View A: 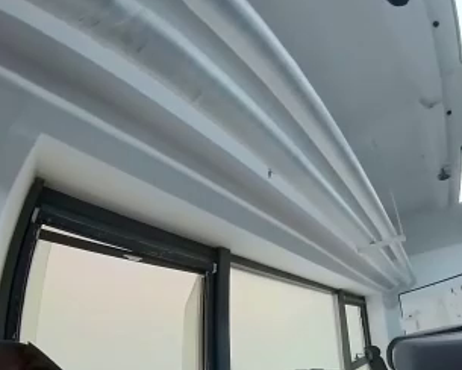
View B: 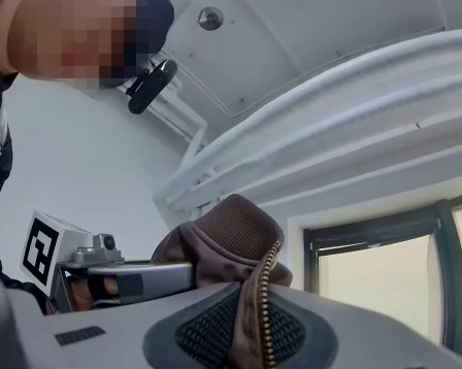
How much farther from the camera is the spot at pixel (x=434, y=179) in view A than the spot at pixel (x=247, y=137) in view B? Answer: 5.3 feet
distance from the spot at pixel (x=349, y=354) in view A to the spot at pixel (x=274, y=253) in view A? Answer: ~5.3 feet
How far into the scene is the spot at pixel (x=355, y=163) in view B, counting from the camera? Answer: ~2.3 feet
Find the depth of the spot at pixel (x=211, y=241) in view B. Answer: ~0.4 feet
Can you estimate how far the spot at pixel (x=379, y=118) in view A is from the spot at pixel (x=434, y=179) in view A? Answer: ~4.4 feet
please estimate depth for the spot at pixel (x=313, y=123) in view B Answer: ~2.0 feet
